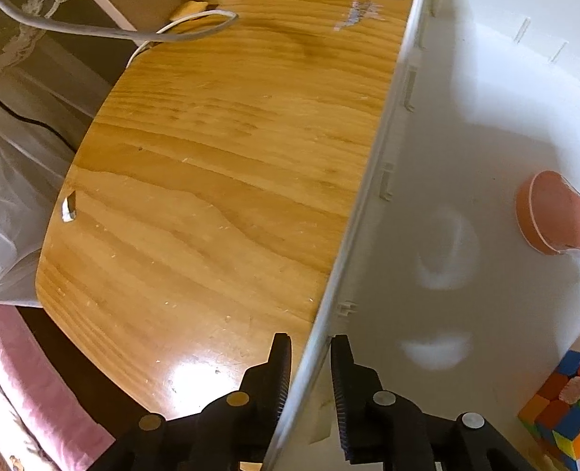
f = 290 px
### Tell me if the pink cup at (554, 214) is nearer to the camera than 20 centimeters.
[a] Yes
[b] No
[a] Yes

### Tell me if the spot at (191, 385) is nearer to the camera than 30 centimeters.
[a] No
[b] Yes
[b] Yes

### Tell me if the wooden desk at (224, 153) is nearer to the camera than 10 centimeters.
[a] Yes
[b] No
[b] No

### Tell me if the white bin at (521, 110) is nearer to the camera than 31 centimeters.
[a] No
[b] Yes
[b] Yes

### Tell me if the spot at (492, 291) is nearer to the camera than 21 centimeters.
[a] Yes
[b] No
[a] Yes

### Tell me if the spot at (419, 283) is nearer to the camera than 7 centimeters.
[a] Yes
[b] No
[b] No

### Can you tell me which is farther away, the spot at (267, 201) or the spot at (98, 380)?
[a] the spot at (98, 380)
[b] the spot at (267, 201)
[a] the spot at (98, 380)

